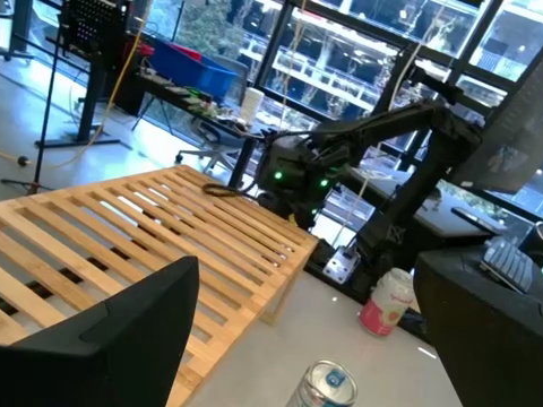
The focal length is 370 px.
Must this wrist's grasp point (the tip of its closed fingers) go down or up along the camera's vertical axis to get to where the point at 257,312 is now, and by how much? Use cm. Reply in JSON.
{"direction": "down", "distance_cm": 8.3}

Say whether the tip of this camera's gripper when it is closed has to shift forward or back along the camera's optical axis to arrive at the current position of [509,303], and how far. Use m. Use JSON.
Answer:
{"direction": "back", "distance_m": 0.037}

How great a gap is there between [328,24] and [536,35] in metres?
1.629

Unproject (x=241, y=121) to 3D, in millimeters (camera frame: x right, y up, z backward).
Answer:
(-184, 503, -2254)

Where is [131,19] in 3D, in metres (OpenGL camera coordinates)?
(-0.813, 1.070, -2.127)

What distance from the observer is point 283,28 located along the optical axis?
3281 mm

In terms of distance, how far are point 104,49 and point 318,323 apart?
2217 millimetres

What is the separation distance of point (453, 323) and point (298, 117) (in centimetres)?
355.1

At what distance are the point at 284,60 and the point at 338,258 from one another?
114.35 inches

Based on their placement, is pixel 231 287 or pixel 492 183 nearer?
pixel 231 287

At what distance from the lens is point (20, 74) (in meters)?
3.664

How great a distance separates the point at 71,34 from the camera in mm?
2262

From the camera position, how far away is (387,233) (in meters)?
0.732

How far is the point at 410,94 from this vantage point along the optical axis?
1.204 meters

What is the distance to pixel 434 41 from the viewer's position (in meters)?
3.025

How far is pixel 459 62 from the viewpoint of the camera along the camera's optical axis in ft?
9.862

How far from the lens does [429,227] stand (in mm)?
1003

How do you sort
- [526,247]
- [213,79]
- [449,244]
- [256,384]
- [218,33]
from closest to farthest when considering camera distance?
[256,384] < [449,244] < [526,247] < [213,79] < [218,33]

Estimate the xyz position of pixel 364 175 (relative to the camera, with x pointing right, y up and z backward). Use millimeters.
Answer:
(306, 91, -1202)

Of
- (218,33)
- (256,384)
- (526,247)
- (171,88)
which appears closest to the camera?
(256,384)

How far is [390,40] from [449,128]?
287.3 centimetres

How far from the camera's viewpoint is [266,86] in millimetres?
3491

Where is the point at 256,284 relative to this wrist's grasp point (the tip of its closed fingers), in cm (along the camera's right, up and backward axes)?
(-2.6, -6.6, -27.9)

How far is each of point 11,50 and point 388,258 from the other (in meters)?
4.628

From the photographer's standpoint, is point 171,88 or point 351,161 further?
point 171,88

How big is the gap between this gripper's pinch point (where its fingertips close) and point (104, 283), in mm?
245
